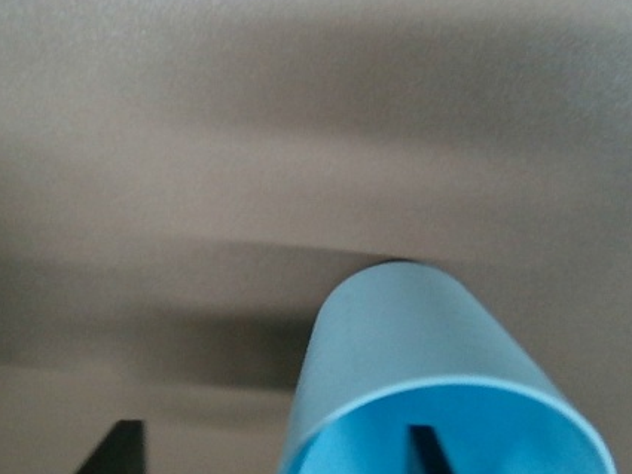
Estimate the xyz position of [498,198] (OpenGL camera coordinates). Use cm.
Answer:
(5.9, 1.2, -18.6)

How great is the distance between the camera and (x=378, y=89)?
0.174 meters

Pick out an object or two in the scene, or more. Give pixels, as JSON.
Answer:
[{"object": "cup", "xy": [434, 419]}]

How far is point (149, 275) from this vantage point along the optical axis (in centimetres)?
19.6

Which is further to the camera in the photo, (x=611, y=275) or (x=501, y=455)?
(x=611, y=275)

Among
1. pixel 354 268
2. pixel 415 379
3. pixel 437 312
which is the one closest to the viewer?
pixel 415 379

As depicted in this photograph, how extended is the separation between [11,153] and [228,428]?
124 mm

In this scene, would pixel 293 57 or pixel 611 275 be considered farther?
pixel 611 275

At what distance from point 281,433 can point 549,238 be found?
0.121 m

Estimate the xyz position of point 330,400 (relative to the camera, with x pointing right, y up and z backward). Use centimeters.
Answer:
(0.3, -3.5, -12.1)

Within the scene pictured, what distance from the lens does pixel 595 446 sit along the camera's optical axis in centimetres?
12.3

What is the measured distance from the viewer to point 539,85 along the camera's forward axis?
0.568 feet

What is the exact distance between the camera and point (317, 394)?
12.9 cm

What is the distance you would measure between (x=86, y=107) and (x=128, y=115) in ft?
0.042

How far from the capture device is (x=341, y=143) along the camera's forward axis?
0.180 meters

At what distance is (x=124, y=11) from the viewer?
16.6 cm

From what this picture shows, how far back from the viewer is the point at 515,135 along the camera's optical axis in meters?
0.178

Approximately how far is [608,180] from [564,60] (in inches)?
1.64
